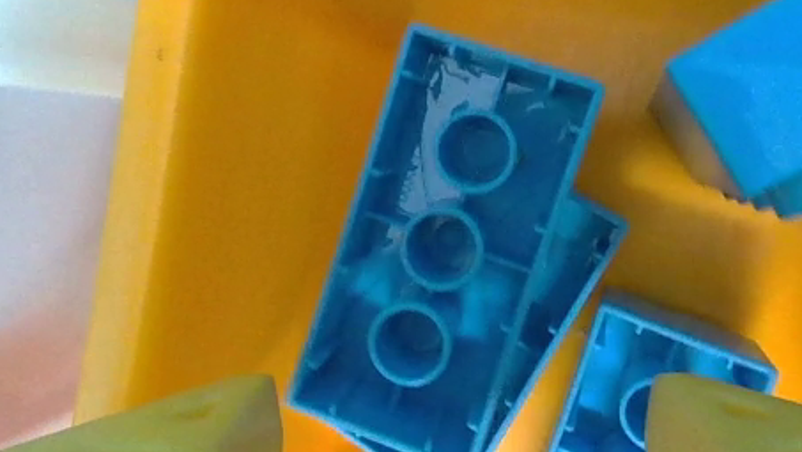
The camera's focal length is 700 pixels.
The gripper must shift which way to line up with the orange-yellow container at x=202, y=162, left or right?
left
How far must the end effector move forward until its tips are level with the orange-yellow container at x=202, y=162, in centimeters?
Around 1.4 cm to go.
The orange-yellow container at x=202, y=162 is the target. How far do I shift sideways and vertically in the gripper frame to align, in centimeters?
Shift 3.5 cm left and 3.0 cm up.
